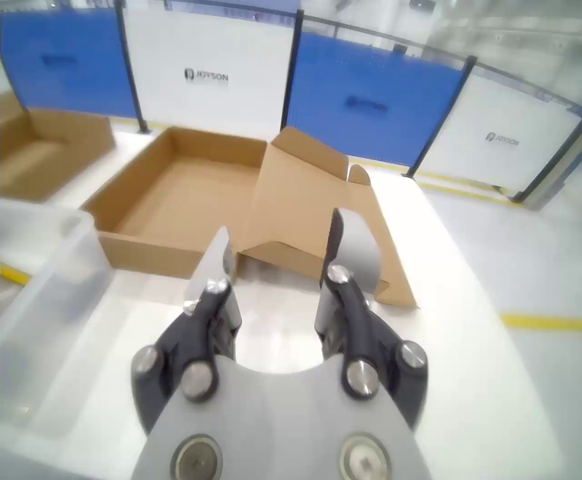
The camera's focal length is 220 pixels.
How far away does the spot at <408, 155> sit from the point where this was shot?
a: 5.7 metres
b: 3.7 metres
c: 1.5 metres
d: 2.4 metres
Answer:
d
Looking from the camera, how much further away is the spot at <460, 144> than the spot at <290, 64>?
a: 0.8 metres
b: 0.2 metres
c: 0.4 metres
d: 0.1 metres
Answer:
c
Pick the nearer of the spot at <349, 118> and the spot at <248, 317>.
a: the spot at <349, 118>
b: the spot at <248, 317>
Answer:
b
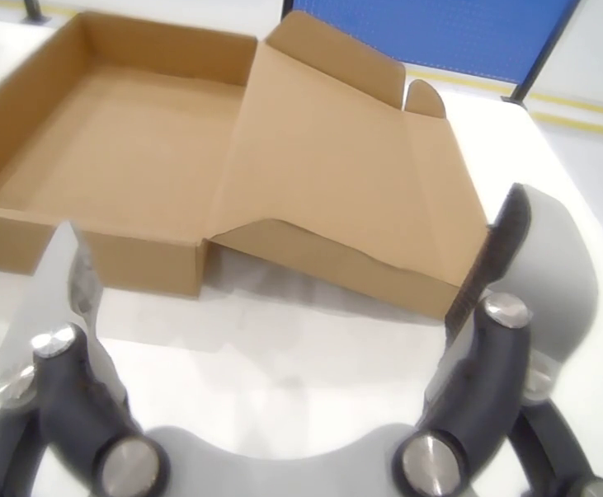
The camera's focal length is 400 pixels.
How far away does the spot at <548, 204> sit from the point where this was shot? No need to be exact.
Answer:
0.1 metres
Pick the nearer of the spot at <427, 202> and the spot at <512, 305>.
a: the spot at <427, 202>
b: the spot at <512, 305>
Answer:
b
